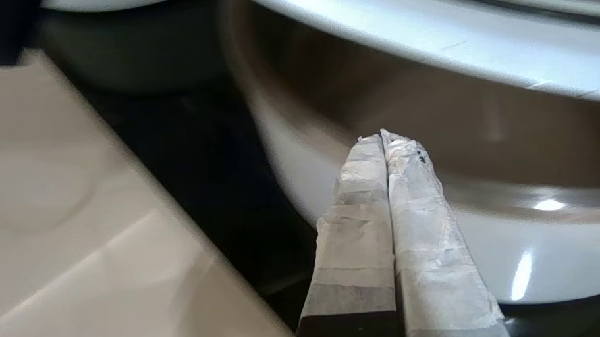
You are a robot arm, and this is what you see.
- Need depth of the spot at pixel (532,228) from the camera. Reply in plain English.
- Relative to the camera, the spot at pixel (532,228) sits at a depth of 14.6 centimeters.
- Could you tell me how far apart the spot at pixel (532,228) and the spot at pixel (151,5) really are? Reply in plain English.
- The actual distance between the spot at pixel (532,228) and the spot at pixel (151,5) is close to 44.3 centimeters.
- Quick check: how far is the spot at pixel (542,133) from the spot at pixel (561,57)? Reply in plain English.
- Going straight from the spot at pixel (542,133) to the spot at pixel (561,57) covers 21.5 centimeters.
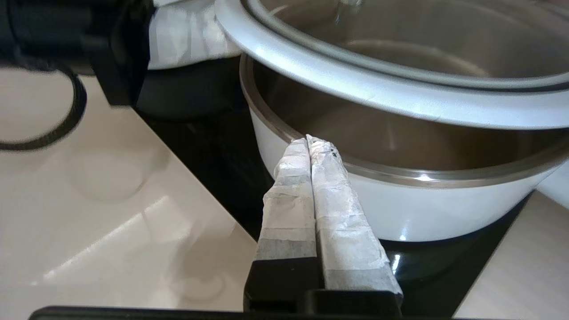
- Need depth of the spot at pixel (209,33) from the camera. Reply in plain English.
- Relative to the camera, the spot at pixel (209,33) sits at a depth of 19.8 centimeters.
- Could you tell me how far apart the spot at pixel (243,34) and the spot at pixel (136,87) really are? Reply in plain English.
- The actual distance between the spot at pixel (243,34) and the spot at pixel (136,87) is close to 8.4 centimeters.
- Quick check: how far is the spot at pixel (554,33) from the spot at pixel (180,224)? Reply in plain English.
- Going straight from the spot at pixel (554,33) to the spot at pixel (180,224) covers 42.5 centimeters.
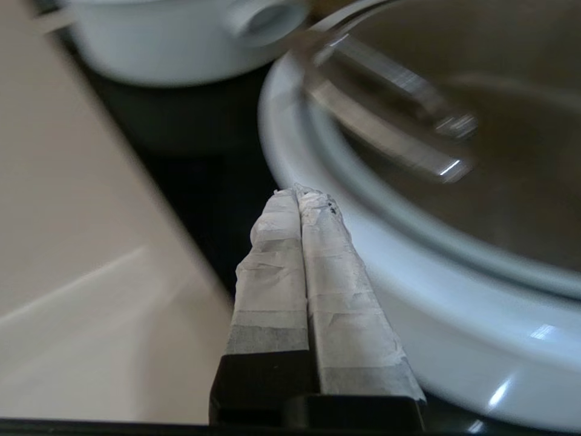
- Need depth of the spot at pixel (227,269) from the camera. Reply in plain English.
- Relative to the camera, the spot at pixel (227,269) sits at a depth of 29.8 centimeters.
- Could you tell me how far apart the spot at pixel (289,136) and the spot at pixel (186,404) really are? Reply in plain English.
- The actual distance between the spot at pixel (289,136) and the spot at pixel (186,404) is close to 17.1 centimeters.
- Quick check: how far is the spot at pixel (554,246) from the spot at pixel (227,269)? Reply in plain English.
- Going straight from the spot at pixel (554,246) to the spot at pixel (227,269) covers 24.4 centimeters.
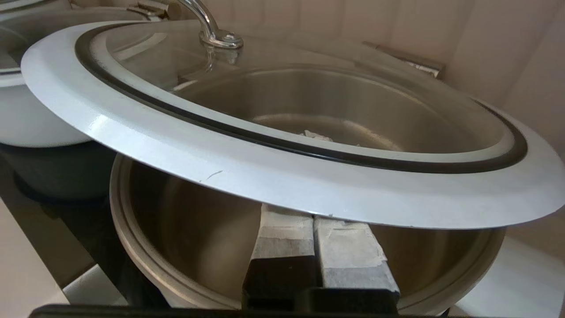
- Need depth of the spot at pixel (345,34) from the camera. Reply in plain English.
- Relative to the camera, the spot at pixel (345,34) sits at a depth of 40.5 centimeters.
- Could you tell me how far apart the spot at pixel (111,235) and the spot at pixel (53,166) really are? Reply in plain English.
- The actual distance between the spot at pixel (111,235) and the spot at pixel (53,166) is close to 17.5 centimeters.
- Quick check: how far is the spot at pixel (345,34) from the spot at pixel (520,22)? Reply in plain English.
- Going straight from the spot at pixel (345,34) to the spot at pixel (520,22) covers 19.9 centimeters.
